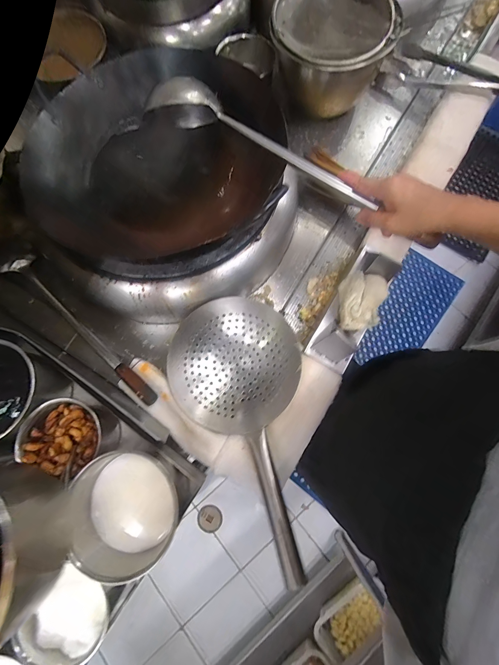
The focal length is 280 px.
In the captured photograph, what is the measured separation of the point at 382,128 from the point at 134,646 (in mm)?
1903

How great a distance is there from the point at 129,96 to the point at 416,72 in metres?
0.699

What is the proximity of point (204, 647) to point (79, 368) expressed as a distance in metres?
1.254

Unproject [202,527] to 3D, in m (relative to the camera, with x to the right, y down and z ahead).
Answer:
(-0.195, 0.805, 1.161)

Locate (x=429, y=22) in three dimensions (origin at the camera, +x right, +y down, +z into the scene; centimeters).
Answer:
(47.5, -81.9, 74.0)

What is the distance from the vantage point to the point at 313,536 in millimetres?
1154

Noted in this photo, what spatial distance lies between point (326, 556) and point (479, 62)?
161.8 cm

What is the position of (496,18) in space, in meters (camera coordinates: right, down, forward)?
(0.607, -0.774, 0.691)

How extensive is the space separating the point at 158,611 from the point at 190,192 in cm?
149.9

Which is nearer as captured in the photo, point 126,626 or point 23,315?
point 23,315

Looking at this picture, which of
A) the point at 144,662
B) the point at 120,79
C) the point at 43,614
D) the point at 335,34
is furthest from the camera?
the point at 144,662

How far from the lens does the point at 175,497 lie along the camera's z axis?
0.383 meters

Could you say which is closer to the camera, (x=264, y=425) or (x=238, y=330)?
(x=264, y=425)

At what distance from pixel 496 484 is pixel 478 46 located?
109.6 centimetres

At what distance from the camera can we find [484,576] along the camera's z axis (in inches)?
6.31

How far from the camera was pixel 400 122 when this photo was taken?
2.233ft

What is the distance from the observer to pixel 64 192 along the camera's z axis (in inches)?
20.14

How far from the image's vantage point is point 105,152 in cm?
57.3

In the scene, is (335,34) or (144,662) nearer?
(335,34)

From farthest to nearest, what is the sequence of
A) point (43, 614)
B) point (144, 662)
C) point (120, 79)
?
1. point (144, 662)
2. point (120, 79)
3. point (43, 614)

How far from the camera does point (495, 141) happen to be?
1548 millimetres

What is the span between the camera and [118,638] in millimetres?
1068

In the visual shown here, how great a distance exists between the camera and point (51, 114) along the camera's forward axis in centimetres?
50.8
